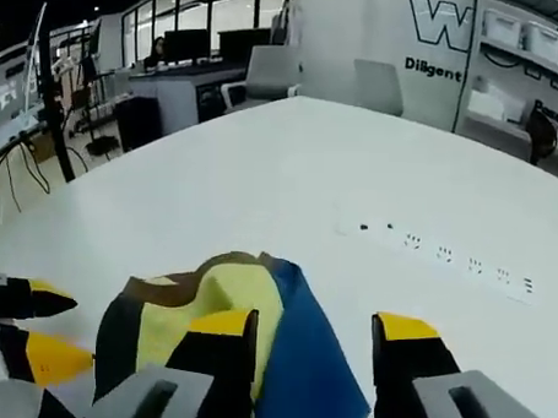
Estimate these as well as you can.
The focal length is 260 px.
From the camera, how far is point column 351, row 243, in cm?
27.1

Where along the depth axis is point column 162, row 83, counting from the camera, in cm?
187.4

Report the depth difference of point column 264, row 17 with respect to point column 223, row 66. (Unit: cm)
78.1

From this vantage point, how far off is point column 266, row 130, in cm?
56.8

Which is closest to the camera between point column 482, row 370 and point column 504, row 164?
point column 482, row 370

how far is point column 351, row 243 from point column 482, row 370 in real life
(Unit: cm)
19.2

